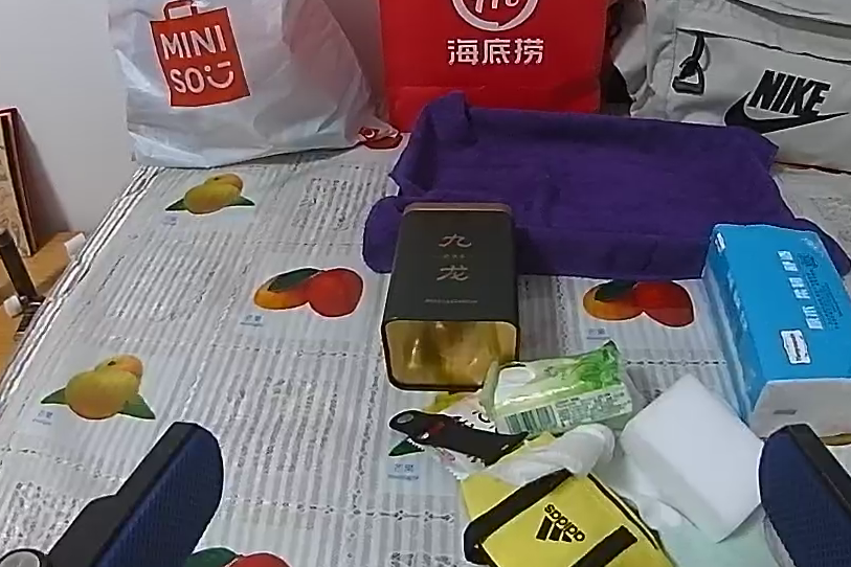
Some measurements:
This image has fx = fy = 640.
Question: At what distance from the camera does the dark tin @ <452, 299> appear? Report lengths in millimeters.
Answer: Approximately 375 millimeters.

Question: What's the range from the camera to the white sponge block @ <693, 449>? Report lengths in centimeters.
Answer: The white sponge block @ <693, 449> sits about 30.6 centimeters away.

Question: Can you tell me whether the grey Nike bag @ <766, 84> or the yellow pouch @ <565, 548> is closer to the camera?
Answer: The yellow pouch is closer.

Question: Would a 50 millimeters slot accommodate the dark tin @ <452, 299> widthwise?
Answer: no

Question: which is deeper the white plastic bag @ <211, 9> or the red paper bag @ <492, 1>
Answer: The red paper bag is the farther one.

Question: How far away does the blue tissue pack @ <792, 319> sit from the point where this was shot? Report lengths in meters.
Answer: 0.371 meters from the camera.

